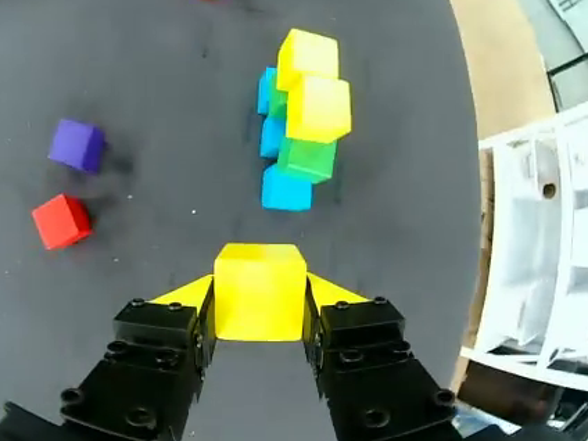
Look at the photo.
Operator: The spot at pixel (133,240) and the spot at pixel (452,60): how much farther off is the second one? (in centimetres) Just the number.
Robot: 10.8
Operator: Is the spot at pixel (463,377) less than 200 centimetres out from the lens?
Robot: yep
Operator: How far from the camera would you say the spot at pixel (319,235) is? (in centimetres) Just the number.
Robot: 23.8
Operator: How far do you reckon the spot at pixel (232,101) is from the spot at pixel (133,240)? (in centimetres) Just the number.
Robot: 13.4
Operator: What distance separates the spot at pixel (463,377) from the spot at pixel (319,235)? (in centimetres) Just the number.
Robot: 160.9
